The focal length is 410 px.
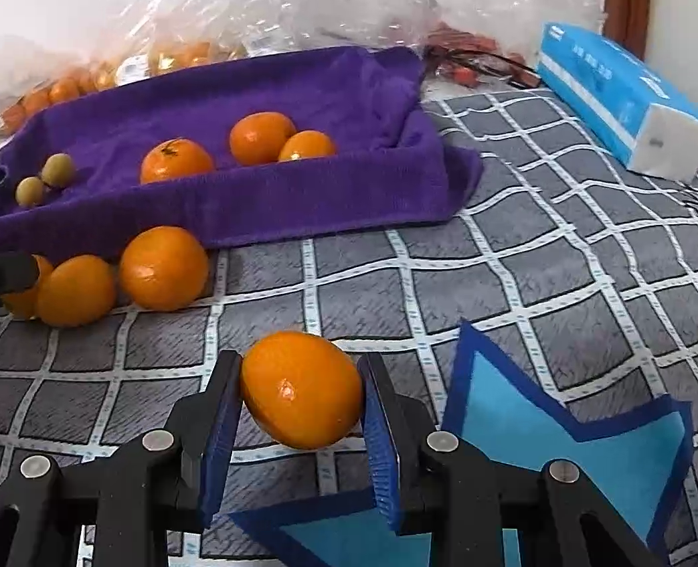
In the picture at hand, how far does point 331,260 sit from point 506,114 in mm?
201

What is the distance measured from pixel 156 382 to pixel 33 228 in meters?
0.12

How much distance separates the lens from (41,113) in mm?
295

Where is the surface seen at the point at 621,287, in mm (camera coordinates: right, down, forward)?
(127, 4, 161)

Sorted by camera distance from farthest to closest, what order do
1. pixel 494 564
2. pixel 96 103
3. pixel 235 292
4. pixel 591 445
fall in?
1. pixel 96 103
2. pixel 235 292
3. pixel 591 445
4. pixel 494 564

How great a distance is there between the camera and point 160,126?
302 mm

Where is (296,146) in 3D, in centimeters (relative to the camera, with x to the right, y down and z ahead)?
(-2.7, -7.3, 21.0)

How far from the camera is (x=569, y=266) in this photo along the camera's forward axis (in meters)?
0.17

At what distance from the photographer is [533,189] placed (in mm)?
209

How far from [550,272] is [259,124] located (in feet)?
0.58

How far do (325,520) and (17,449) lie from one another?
124mm

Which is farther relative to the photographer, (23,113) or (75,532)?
(23,113)

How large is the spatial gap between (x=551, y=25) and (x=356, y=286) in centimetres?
30.4

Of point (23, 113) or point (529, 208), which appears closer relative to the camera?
point (529, 208)

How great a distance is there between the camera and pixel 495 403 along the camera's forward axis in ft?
0.45

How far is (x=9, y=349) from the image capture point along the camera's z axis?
15.3cm

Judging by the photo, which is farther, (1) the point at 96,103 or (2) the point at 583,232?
(1) the point at 96,103

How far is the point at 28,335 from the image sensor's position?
16.0 centimetres

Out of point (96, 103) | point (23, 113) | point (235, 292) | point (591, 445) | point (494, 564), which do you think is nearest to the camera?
point (494, 564)

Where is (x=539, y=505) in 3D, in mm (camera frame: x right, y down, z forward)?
(40, 45, 68)

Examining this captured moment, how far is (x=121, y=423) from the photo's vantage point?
13.1 cm

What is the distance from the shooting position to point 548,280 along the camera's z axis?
6.52 inches

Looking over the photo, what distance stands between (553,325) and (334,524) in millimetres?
111
